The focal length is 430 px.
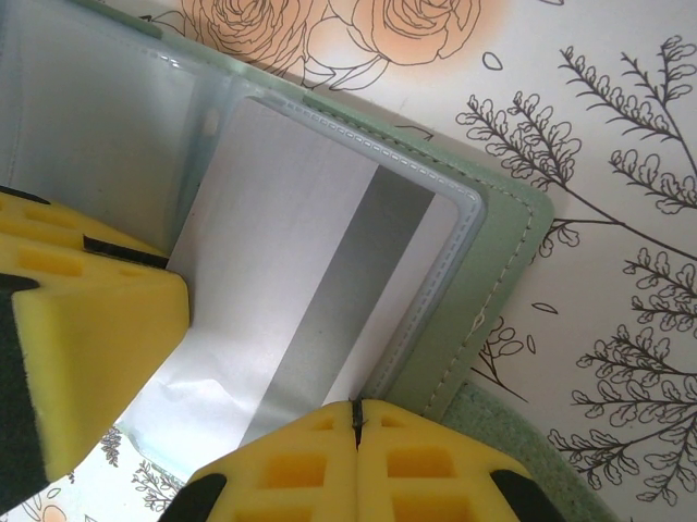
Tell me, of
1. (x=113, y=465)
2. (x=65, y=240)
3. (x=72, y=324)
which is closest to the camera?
(x=72, y=324)

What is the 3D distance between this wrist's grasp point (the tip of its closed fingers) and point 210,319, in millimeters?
42

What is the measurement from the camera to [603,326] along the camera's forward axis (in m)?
0.083

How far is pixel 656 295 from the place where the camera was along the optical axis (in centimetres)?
8.0

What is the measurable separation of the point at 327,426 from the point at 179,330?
4.2cm

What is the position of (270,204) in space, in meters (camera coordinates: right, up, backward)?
(-0.018, 0.012, -0.094)

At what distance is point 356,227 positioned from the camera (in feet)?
0.292

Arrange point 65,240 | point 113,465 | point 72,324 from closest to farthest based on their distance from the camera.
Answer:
point 72,324, point 65,240, point 113,465

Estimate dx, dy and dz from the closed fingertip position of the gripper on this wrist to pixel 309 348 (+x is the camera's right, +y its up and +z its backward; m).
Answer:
(-0.010, 0.016, -0.001)

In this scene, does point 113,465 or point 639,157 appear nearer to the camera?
point 639,157

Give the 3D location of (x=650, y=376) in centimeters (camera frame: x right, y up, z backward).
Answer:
(5.7, -2.2, -8.1)

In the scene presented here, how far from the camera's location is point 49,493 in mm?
134

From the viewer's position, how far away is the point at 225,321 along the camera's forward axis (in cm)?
10.0

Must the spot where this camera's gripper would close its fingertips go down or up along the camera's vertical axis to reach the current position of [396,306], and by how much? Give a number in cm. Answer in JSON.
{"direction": "up", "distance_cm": 2.6}

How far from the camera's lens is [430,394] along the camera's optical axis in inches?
3.58

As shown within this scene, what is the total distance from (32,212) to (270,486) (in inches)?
3.17

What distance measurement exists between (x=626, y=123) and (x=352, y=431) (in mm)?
76

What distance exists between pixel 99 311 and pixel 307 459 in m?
0.043

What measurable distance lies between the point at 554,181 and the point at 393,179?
0.032m

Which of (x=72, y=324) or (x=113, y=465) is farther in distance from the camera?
(x=113, y=465)

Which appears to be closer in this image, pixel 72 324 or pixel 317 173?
pixel 72 324

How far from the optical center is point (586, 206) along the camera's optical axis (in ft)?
0.269

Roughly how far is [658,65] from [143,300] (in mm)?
106

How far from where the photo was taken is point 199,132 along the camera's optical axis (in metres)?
0.101

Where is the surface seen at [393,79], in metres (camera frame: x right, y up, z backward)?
(0.009, 0.039, -0.091)

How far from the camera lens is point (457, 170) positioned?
87mm

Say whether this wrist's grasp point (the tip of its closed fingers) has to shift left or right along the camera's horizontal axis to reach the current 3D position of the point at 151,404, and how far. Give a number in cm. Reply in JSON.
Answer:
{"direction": "left", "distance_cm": 5.2}
